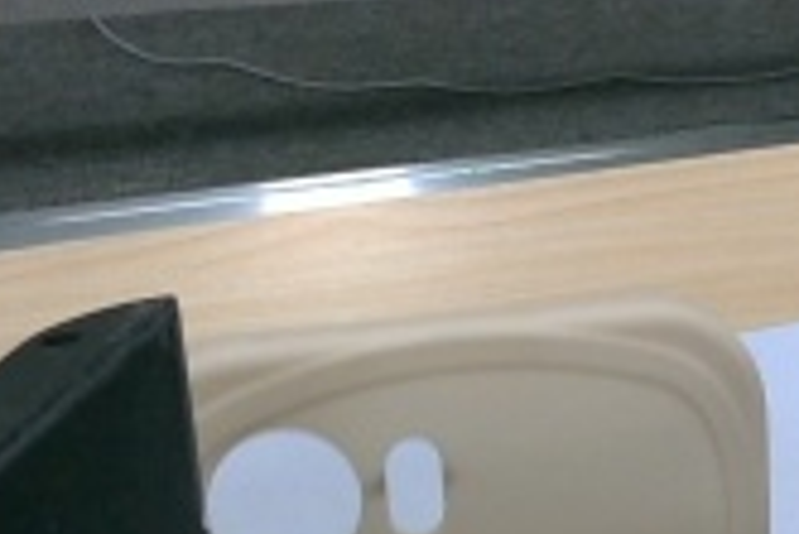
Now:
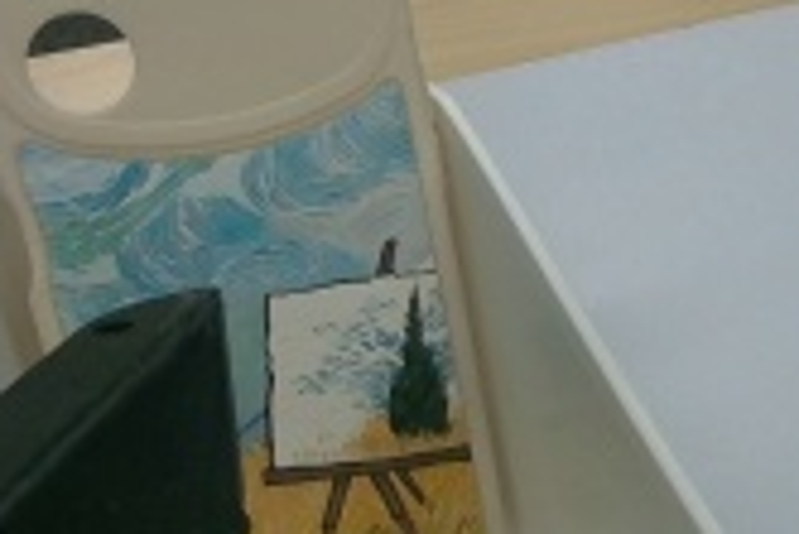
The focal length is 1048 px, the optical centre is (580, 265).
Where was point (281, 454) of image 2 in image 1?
out of view
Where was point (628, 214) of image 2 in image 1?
out of view
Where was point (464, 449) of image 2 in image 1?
out of view
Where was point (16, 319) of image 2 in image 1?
out of view
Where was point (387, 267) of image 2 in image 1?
out of view
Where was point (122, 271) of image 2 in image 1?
out of view
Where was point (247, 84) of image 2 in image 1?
out of view
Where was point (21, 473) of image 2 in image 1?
on the gripper
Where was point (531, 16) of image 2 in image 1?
out of view
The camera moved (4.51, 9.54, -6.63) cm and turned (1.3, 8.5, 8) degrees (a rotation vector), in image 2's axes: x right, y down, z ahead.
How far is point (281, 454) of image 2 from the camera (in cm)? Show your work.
Same point in image 1: out of view, so can't triangulate
Depth ≈ 21.3 cm
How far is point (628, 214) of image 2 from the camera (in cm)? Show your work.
Same point in image 1: out of view, so can't triangulate
Depth ≈ 34.1 cm
